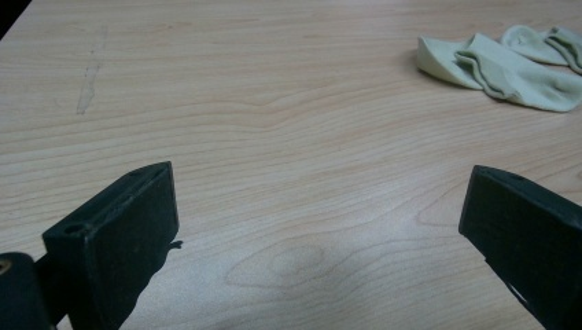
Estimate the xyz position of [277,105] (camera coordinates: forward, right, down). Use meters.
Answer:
(0.218, -0.010, -0.044)

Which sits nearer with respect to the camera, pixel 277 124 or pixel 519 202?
pixel 519 202

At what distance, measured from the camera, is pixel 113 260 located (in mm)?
61

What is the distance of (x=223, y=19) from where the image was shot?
33.2 cm

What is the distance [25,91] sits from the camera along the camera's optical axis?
0.215 meters

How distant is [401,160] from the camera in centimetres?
18.3

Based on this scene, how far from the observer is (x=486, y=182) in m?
0.081

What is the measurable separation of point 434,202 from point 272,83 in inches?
5.86

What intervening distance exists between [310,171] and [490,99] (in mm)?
174

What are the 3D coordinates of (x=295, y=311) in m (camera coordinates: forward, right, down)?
(0.118, 0.002, 0.058)

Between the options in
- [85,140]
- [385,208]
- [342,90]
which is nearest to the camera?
[385,208]

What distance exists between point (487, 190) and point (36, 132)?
9.35 inches

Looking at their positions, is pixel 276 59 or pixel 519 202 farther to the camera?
pixel 276 59

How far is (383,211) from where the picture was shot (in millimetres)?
156

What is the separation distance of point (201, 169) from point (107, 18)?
10.42 inches

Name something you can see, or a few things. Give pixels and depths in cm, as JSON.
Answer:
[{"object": "socks", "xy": [505, 69], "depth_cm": 25.5}]

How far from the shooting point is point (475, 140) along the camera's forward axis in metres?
0.201

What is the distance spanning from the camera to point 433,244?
0.470 feet
